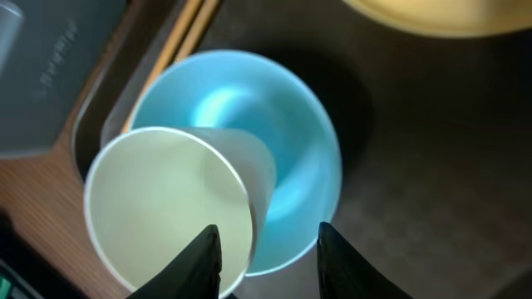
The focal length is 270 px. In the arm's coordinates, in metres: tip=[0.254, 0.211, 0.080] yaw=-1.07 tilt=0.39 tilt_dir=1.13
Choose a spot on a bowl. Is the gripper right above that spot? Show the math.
Bowl: at (226, 90)
Where the gripper would land: (294, 187)
Offset right in the image ≈ -0.042 m
Offset up in the image ≈ 0.062 m
Image right, in the arm's axes = (cos(yaw), sin(yaw)) = (cos(-1.07), sin(-1.07)) = (0.480, -0.877)
Image up, in the arm's axes = (-sin(yaw), cos(yaw)) = (0.877, 0.480)
Move = offset right × image right + offset up × image up = -0.042 × (0.480, -0.877) + 0.062 × (0.877, 0.480) = (0.034, 0.067) m
New position = tip + move = (0.254, 0.211) + (0.034, 0.067) = (0.288, 0.278) m
Distance to move = √(0.034² + 0.067²) = 0.075 m
Lined up (within 0.02 m)? 0.075 ≥ 0.02, so no
